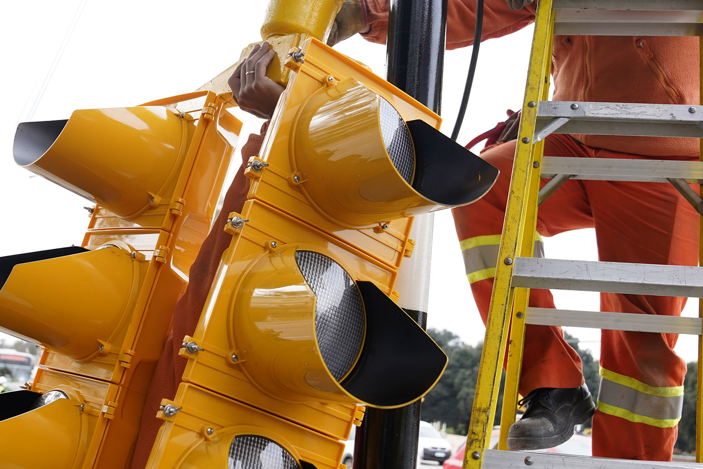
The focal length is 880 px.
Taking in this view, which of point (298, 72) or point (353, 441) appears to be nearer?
point (298, 72)

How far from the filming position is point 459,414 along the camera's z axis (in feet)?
167

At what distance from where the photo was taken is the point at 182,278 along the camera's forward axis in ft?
8.43

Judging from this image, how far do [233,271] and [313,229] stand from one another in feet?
0.94

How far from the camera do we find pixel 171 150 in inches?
105

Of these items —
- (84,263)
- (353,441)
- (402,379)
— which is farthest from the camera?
(353,441)

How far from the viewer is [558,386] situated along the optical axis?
3017 millimetres

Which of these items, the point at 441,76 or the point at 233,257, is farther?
the point at 441,76

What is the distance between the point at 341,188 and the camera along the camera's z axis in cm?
217

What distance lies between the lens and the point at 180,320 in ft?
7.63

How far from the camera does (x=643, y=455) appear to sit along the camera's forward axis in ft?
9.30

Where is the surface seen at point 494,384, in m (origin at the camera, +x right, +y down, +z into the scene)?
(0.34, 0.36, 2.11)

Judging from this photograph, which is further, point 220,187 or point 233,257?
point 220,187

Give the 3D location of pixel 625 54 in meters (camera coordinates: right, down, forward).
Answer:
(0.92, -0.60, 2.91)

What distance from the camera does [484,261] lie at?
3.14 m

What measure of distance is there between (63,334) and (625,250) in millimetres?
1845

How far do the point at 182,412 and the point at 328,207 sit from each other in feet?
2.06

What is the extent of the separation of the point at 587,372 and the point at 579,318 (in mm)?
8511

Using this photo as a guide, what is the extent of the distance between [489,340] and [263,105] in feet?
3.14

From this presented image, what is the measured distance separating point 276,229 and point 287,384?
41cm

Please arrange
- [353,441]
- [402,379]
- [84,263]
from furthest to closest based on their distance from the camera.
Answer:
[353,441] → [84,263] → [402,379]

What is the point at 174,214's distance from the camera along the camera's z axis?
2.60 meters

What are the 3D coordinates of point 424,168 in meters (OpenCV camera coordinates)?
(0.18, -0.17, 2.19)
